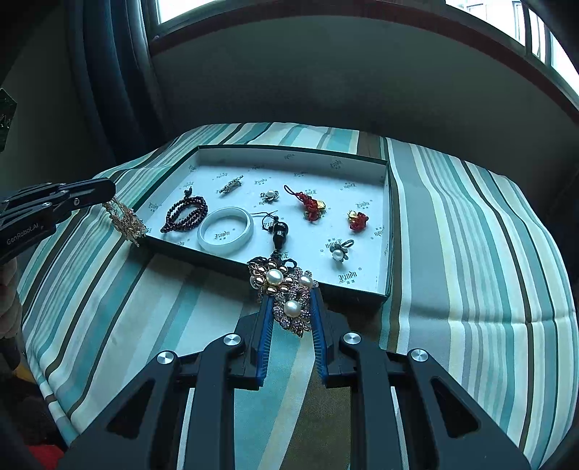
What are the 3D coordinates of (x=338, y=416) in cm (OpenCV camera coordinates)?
(3.6, 13.4, 12.9)

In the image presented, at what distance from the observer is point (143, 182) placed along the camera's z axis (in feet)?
1.182

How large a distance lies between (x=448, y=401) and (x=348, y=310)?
0.142 metres

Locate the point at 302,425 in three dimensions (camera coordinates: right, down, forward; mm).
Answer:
(8, 140, 127)

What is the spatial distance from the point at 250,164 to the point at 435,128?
0.631 meters

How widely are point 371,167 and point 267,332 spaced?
10.95 inches

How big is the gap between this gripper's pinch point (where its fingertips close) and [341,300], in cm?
6.6

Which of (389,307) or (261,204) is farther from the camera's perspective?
(261,204)

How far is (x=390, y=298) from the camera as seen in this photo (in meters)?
0.190

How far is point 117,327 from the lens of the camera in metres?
0.179

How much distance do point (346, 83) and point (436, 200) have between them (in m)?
0.512

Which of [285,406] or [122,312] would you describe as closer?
[285,406]

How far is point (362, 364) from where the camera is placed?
0.064 metres

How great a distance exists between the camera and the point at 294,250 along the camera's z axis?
0.233m

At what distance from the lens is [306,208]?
0.889 feet

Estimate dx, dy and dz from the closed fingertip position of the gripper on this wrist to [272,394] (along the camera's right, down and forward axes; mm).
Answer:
(-17, 84, 16)

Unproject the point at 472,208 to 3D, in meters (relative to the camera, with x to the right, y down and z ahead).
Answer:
(0.288, -0.055, 0.264)

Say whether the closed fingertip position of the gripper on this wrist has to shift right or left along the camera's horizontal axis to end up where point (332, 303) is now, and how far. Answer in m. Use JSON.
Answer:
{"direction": "right", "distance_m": 0.035}

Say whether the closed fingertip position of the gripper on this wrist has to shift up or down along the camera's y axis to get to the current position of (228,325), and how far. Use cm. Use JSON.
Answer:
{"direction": "down", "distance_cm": 3.9}

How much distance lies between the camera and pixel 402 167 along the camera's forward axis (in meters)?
0.363

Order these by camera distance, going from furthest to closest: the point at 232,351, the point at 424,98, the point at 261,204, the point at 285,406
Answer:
the point at 424,98
the point at 261,204
the point at 285,406
the point at 232,351

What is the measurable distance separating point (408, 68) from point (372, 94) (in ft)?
0.505

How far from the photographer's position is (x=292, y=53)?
1.651ft

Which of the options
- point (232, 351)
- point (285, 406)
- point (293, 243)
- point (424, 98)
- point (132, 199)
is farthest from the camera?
point (424, 98)

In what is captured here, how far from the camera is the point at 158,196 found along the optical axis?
0.296 m

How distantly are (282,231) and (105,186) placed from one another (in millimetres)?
179
